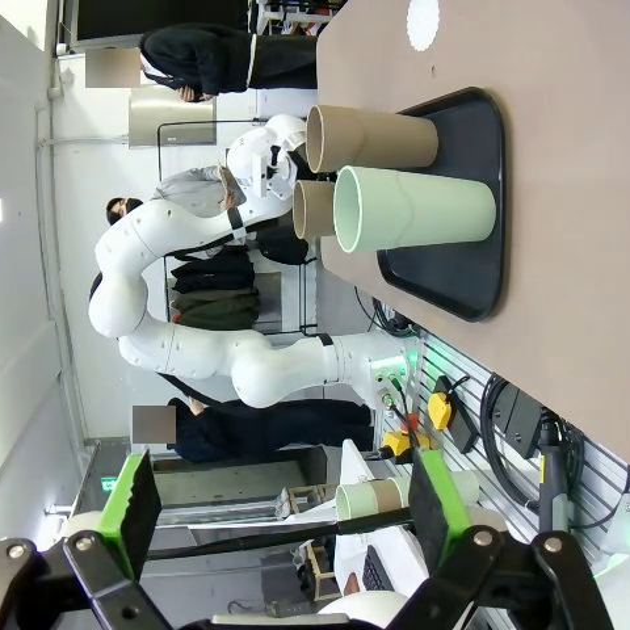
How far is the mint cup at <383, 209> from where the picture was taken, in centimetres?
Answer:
Looks like 42.5 centimetres.
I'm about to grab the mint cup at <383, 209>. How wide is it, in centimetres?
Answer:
7.3 centimetres or so.
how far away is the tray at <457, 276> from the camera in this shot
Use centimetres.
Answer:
Around 55.2 centimetres.
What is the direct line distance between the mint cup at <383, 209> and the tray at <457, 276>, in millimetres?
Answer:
Close to 182 millimetres.
